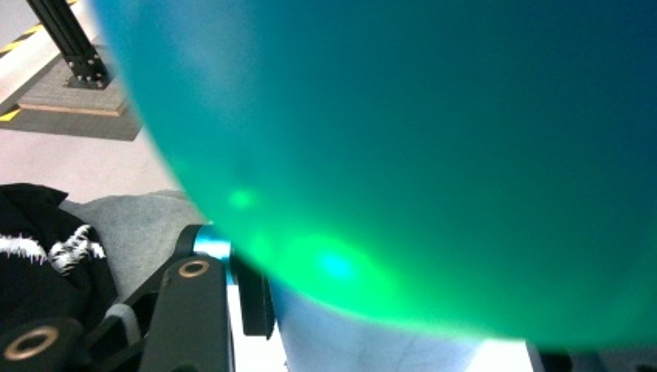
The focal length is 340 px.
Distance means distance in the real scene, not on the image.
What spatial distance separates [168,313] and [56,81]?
82.69 inches

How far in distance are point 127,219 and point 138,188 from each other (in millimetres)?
967

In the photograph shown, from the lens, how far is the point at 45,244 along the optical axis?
0.992ft

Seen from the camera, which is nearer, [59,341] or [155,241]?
[59,341]

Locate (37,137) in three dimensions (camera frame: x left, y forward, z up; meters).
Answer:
(1.205, 1.388, 0.201)

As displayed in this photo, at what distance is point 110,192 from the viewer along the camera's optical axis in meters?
1.20

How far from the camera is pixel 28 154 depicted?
1326mm

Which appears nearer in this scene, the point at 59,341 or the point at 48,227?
the point at 59,341

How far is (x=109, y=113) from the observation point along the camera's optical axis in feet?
4.85

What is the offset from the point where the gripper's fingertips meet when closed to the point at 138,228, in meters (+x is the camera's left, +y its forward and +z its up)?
(0.214, 0.251, -0.040)

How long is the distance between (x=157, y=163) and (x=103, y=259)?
106.9 centimetres

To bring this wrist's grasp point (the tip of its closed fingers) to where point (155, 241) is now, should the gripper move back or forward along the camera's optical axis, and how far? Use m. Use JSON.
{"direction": "forward", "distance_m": 0.246}

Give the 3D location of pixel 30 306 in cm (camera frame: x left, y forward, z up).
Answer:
(23.7, 26.6, -9.6)

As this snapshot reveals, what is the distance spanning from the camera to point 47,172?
126.5 centimetres

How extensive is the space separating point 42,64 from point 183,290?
2280 millimetres

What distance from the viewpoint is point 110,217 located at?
14.45 inches

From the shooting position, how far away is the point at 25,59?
1.74 metres

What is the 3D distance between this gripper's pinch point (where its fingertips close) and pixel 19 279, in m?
0.31

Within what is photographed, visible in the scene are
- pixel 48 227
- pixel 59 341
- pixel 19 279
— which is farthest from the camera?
pixel 48 227

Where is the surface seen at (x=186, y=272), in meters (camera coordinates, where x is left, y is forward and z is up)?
(0.031, 0.073, -0.019)

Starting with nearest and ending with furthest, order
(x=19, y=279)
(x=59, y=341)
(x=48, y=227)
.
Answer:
(x=59, y=341), (x=19, y=279), (x=48, y=227)

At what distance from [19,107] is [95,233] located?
1.67 m

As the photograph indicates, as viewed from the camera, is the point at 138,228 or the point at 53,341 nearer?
the point at 53,341

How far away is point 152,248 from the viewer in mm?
355

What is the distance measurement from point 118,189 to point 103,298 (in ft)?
3.47

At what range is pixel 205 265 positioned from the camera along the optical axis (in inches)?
2.94
